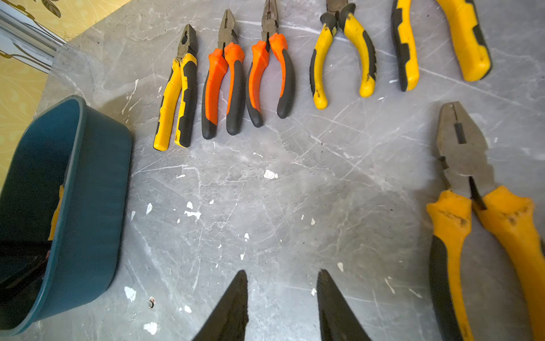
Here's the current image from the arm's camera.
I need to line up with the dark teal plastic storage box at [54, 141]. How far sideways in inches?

Left 12.6 in

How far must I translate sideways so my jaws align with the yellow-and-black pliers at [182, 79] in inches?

Left 5.0 in

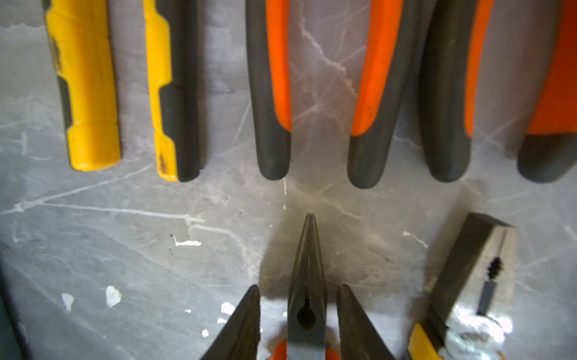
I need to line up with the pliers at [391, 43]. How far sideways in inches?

Right 1.1 in

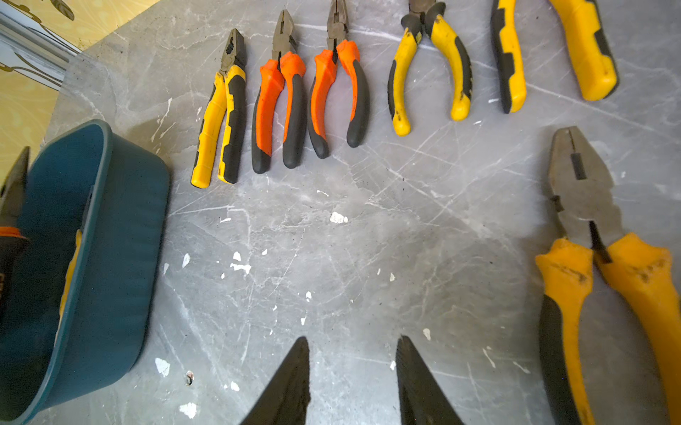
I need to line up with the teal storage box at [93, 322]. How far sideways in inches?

Left 7.9 in

